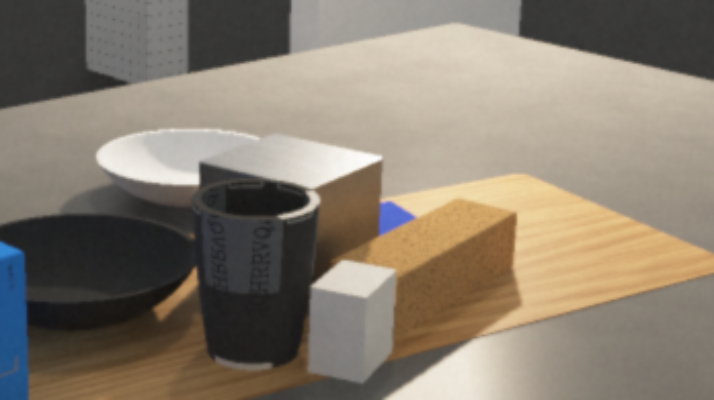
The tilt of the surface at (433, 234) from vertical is 90°.
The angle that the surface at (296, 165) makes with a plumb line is 90°.
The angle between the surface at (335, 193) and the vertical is 0°.
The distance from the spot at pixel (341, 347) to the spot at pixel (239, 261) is 7 cm.
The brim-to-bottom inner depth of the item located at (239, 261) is 7 cm.
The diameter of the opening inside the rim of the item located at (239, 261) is 5 cm.
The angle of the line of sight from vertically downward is 71°.
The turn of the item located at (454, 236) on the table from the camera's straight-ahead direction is 33°.
